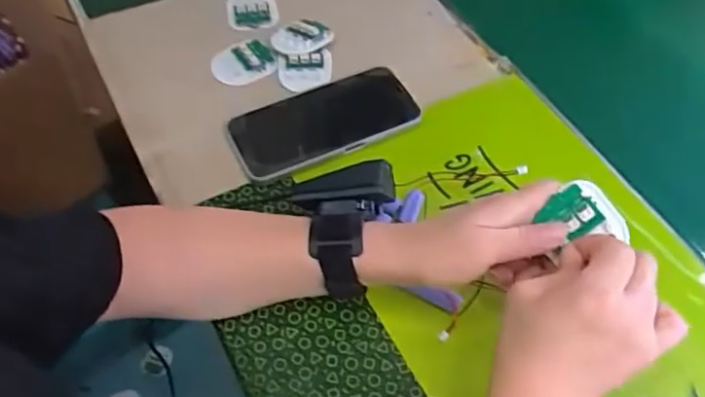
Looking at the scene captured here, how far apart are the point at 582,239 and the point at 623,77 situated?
0.748 m

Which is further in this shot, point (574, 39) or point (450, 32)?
point (574, 39)

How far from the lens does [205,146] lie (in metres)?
0.526

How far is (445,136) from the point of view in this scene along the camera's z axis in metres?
0.534

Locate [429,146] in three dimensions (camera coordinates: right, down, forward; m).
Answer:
(0.065, -0.044, 0.529)

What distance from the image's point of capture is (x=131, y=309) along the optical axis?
0.428m

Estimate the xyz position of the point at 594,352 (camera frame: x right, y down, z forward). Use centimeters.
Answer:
(12.4, 7.9, 32.0)

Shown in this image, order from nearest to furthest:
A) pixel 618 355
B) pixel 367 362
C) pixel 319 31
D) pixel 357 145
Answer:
pixel 618 355
pixel 367 362
pixel 357 145
pixel 319 31

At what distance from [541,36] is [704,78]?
280mm

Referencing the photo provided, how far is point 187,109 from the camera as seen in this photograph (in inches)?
21.32

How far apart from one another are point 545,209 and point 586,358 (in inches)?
3.96

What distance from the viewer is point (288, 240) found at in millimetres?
413

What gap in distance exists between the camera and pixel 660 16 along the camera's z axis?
912 mm

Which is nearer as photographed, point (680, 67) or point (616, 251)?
point (616, 251)

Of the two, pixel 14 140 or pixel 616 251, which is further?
pixel 14 140

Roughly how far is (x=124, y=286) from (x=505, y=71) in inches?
15.17

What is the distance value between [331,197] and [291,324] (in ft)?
0.310

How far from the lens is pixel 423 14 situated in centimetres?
64.4

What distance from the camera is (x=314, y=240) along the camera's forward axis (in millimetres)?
401

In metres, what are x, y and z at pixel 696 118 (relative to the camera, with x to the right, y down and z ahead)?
(0.544, -0.127, 0.990)

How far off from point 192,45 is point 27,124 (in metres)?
0.308

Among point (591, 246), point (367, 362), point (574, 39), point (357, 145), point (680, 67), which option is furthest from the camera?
point (574, 39)

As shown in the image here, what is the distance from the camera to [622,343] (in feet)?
1.061
